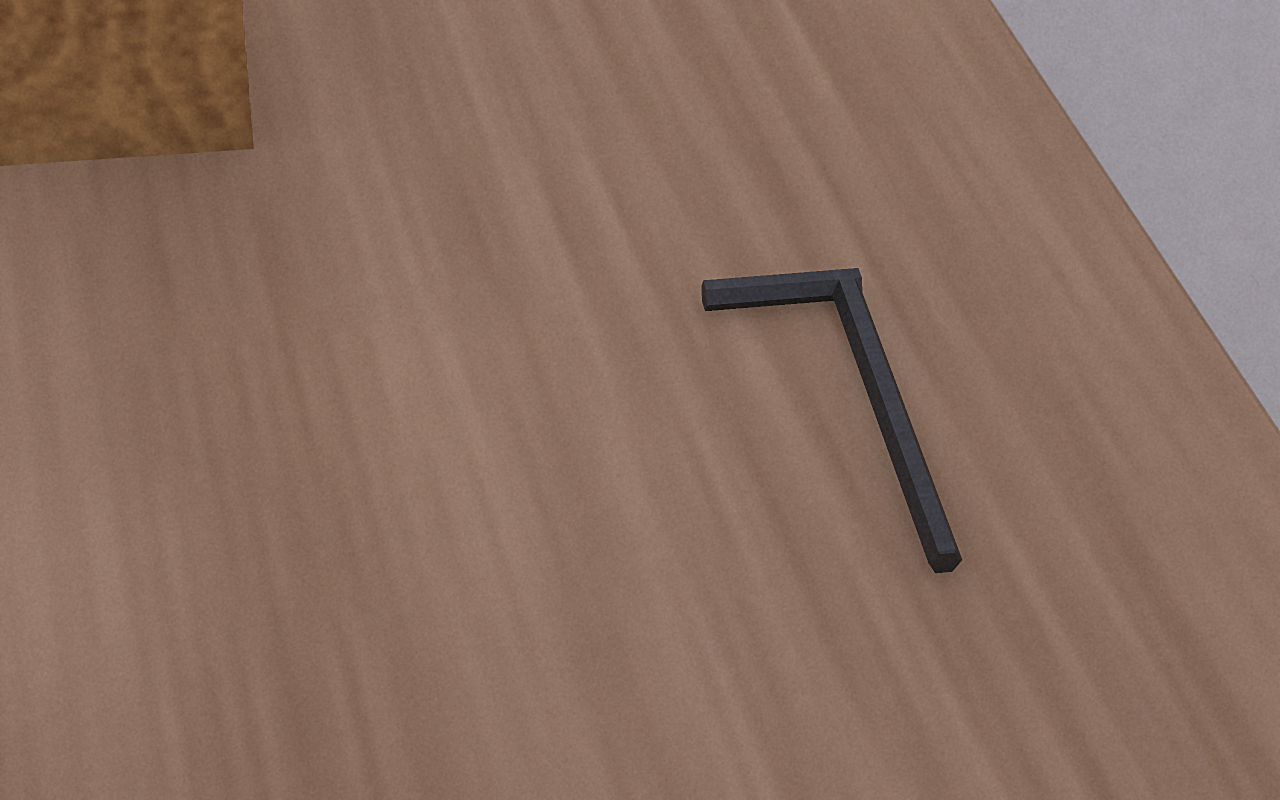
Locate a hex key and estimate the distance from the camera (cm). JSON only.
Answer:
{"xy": [873, 379], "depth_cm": 38.0}

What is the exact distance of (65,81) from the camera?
0.413 metres

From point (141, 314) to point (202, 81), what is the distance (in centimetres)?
4.5

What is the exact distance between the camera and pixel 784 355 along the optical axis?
390 millimetres

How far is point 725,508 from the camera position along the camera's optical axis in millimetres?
364

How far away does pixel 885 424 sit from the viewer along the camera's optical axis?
1.225 ft

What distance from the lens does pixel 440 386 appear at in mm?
382

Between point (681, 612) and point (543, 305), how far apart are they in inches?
2.70

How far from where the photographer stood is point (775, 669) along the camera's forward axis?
340mm

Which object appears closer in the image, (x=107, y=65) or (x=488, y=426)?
(x=488, y=426)

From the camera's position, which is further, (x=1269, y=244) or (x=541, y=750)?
(x=1269, y=244)

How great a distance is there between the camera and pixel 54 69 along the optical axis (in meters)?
0.412

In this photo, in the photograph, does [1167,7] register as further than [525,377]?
Yes

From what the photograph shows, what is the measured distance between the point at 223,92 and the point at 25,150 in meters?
0.033

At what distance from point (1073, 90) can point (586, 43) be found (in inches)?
14.66

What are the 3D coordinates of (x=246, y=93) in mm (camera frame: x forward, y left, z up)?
(420, 63, 49)

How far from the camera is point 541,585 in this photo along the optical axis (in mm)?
351

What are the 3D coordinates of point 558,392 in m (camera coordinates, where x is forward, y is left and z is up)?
(0.382, 0.012, 0.001)
